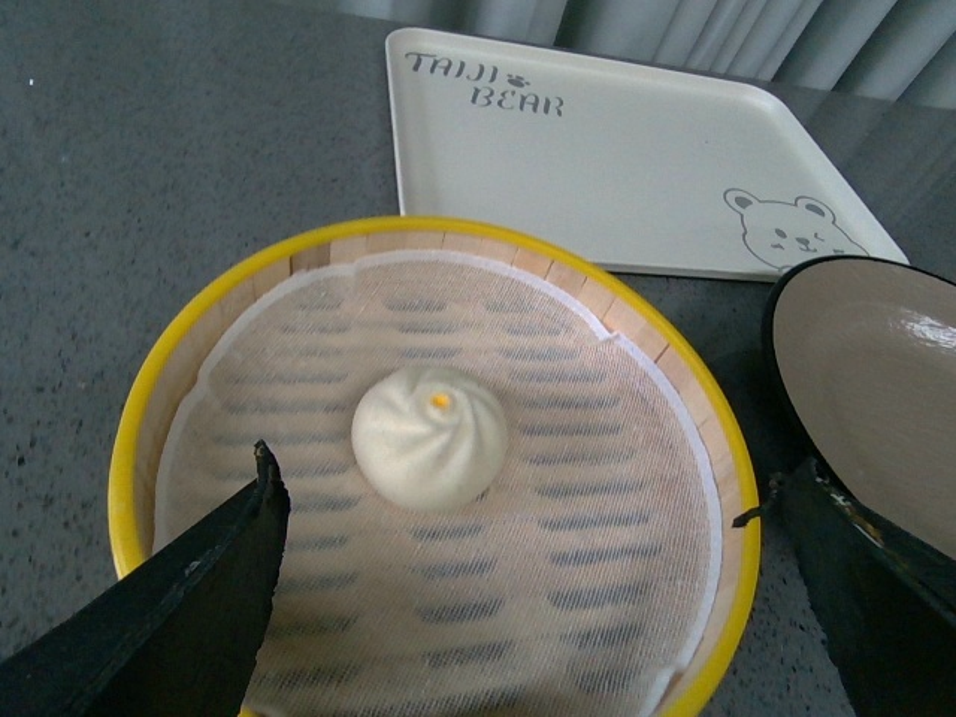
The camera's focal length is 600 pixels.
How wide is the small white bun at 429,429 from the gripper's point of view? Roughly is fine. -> 2 inches
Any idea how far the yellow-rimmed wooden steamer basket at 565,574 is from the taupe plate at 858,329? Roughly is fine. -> 10 inches
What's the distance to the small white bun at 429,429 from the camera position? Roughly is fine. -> 8 inches
